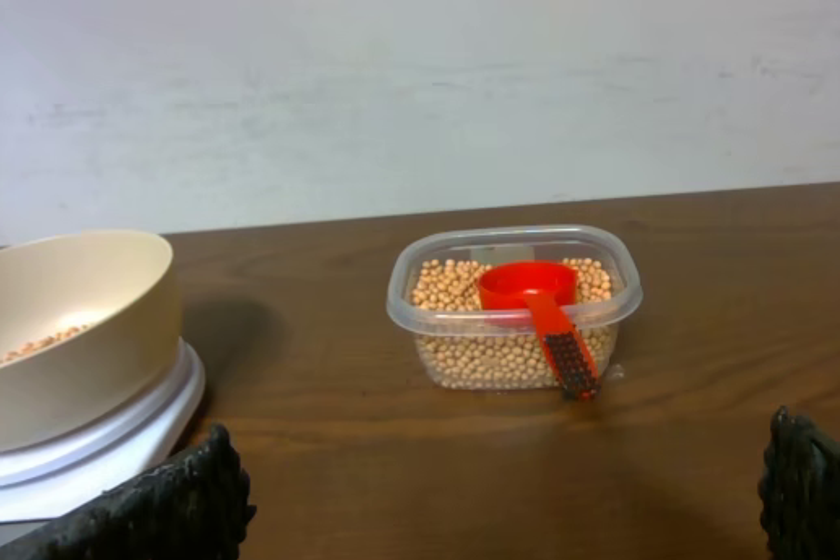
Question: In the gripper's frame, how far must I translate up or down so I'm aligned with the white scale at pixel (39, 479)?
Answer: down by 0.138 m

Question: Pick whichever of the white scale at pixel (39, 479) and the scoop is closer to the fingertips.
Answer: the scoop

